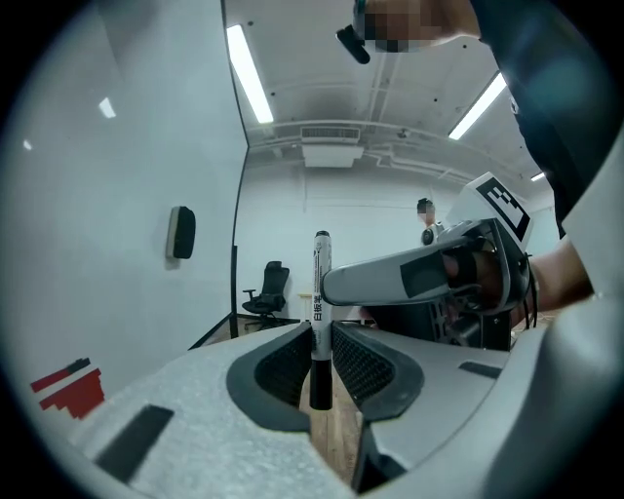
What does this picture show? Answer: It shows a fisheye view of a gripper holding a whiteboard marker in an office-like room with a white board on the left and a person at the right.
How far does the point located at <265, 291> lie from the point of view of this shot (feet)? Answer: ~7.2 ft.
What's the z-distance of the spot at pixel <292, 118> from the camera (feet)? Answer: ~6.3 ft.
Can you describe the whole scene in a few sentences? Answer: A gripper's two dark, textured fingers are closed on an upright object in a bright, white-walled room, with a glossy white board on the left that has a dark eraser-like block and red marks on it. A person's arm and some handheld equipment with a black-and-white patterned tag are on the right. A black office chair stands in the background under long ceiling lights.
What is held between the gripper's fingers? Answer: A white and black marker
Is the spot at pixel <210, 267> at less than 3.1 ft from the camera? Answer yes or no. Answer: Yes.
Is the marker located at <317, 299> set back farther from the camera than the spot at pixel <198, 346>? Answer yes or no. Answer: No.
